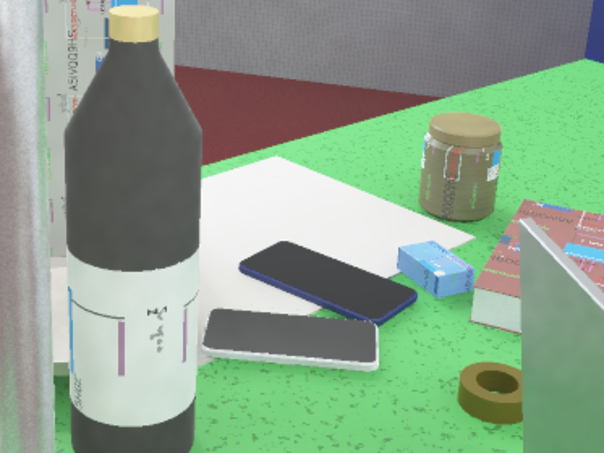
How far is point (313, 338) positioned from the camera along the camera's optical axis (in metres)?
0.876

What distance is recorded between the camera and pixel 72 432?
0.735 metres

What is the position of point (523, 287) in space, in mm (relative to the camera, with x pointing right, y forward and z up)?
(139, 677, -38)

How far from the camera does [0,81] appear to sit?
237 millimetres

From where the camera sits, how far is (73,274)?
67.2 centimetres

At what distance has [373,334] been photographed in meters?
0.889

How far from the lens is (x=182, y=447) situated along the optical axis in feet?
2.405

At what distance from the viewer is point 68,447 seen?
2.429 ft

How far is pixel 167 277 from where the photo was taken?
664 millimetres

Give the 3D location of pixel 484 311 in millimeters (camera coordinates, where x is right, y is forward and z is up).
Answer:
(158, 934, -73)
